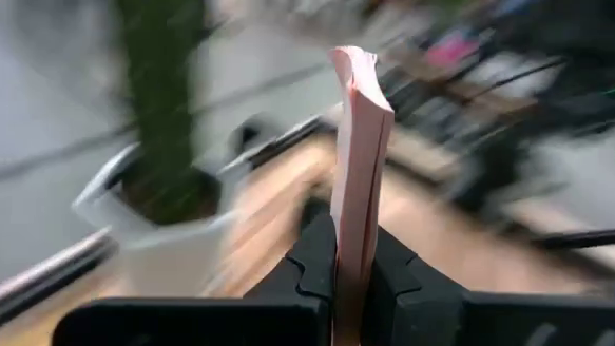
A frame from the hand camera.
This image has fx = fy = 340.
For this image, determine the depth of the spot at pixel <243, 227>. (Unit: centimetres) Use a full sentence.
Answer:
The spot at pixel <243, 227> is at a depth of 51.0 centimetres.
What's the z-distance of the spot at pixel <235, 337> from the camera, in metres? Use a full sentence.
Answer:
The z-distance from the camera to the spot at pixel <235, 337> is 0.036 metres.
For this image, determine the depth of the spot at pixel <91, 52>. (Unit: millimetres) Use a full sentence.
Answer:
The distance between the lens and the spot at pixel <91, 52> is 2940 millimetres.
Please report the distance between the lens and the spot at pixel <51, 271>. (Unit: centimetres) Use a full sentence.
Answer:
The range from the camera to the spot at pixel <51, 271> is 36.9 centimetres.
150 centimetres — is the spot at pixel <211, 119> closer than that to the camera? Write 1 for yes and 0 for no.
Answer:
0
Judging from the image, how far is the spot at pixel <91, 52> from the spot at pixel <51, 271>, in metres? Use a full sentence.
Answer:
The spot at pixel <51, 271> lies at a distance from the spot at pixel <91, 52> of about 3.236 metres.
